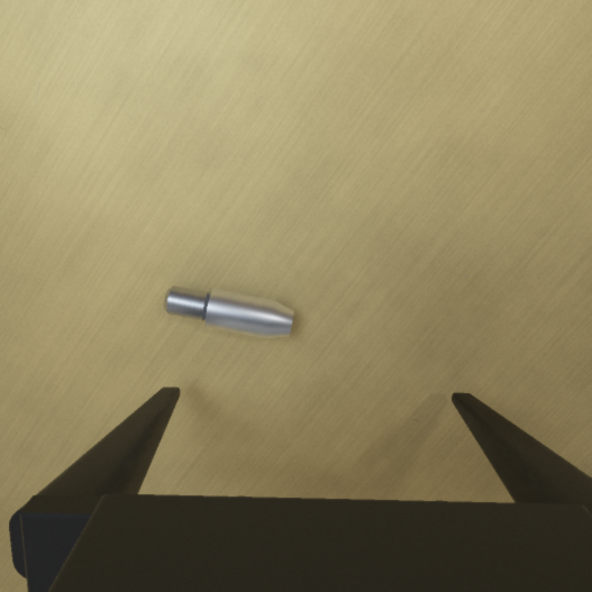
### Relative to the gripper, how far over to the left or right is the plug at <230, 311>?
2.6 cm left

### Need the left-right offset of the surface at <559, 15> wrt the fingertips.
6.8 cm right

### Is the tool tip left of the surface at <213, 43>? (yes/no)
no

